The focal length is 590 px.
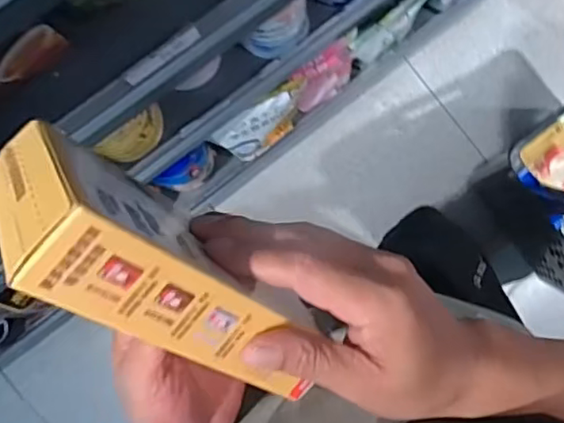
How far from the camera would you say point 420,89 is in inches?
56.04

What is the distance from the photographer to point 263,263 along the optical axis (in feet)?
0.902

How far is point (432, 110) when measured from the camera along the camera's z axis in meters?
1.431

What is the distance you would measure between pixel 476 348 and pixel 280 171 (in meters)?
1.152

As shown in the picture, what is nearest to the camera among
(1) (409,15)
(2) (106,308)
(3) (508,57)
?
(2) (106,308)

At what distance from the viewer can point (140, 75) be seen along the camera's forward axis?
0.736m

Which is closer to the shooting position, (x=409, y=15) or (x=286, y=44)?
(x=286, y=44)

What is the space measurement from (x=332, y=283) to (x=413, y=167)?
122.4 cm

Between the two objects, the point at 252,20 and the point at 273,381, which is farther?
the point at 252,20

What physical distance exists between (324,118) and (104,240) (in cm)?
123.6

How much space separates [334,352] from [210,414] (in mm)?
131

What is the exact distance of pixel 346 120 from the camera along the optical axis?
1.432 meters

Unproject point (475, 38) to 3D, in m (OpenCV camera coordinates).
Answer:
(0.487, -0.432, 1.412)

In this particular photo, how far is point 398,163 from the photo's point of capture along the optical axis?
4.748ft

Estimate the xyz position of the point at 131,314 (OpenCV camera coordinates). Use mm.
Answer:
(-56, 40, 249)

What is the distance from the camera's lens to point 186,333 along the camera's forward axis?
26.5 centimetres

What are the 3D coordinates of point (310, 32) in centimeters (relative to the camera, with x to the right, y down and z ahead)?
(5.8, -31.0, 103.1)

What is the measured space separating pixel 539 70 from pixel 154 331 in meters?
1.434

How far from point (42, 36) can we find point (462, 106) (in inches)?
40.14

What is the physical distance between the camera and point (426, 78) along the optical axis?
1.422 meters

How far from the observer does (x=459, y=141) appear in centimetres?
143.7

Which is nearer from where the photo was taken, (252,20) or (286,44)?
(252,20)

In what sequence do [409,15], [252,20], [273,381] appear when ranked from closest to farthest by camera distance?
[273,381]
[252,20]
[409,15]
